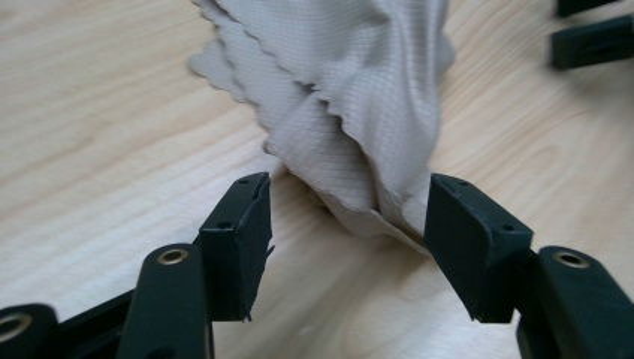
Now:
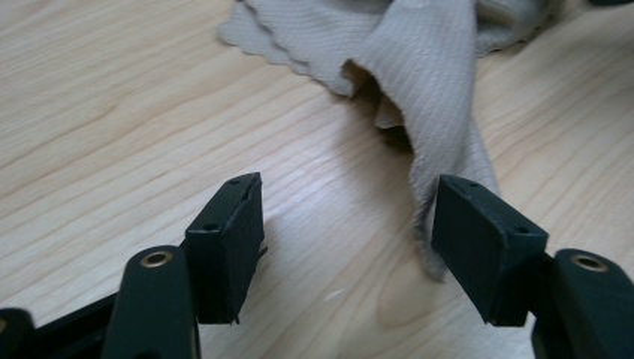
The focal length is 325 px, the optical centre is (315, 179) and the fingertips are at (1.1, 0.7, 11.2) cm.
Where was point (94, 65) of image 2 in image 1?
[68, 90]
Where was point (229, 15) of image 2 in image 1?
[203, 49]
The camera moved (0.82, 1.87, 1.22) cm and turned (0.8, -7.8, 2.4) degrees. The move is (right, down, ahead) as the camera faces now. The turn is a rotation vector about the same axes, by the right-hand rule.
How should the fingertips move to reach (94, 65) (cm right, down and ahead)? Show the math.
Same point in image 1: (68, 90)
Lens distortion: small
Without the rotation = (68, 90) rotated by (-0.8, 7.8, -2.4) degrees = (129, 111)
Parallax in y = 111 - 65 = 46 px
Pixels from centre = 111 - 179 = -68 px
Depth = (focal length * move down - pixels from centre * move ahead) / parallax = (325 * 1.87 - (-68) * 1.22) / 46 = (607.75 - (-82.96)) / 46 = 690.71 / 46 = 15.0 cm
Right of the camera = (x - centre x) * depth / focal length = (94 - 315) * 15.0 / 325 = -10.2 cm
Down from the camera = (y - centre y) * depth / focal length = (65 - 179) * 15.0 / 325 = -5.3 cm
From the fingertips = (right, down, depth) - fingertips = (-10.2, -5.3, 15.0) - (1.1, 0.7, 11.2) = (-11.3, -6.0, 3.8) cm
Is that point where the fingertips would close? no
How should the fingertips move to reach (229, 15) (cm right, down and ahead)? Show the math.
Same point in image 1: (203, 49)
Lens distortion: small
Without the rotation = (203, 49) rotated by (-0.8, 7.8, -2.4) degrees = (246, 63)
Parallax in y = 63 - 15 = 48 px
Pixels from centre = 63 - 179 = -116 px
Depth = (focal length * move down - pixels from centre * move ahead) / parallax = (325 * 1.87 - (-116) * 1.22) / 48 = (607.75 - (-141.52)) / 48 = 749.27 / 48 = 15.6 cm
Right of the camera = (x - centre x) * depth / focal length = (229 - 315) * 15.6 / 325 = -4.1 cm
Down from the camera = (y - centre y) * depth / focal length = (15 - 179) * 15.6 / 325 = -7.9 cm
From the fingertips = (right, down, depth) - fingertips = (-4.1, -7.9, 15.6) - (1.1, 0.7, 11.2) = (-5.2, -8.6, 4.4) cm
Is that point where the fingertips would close? no
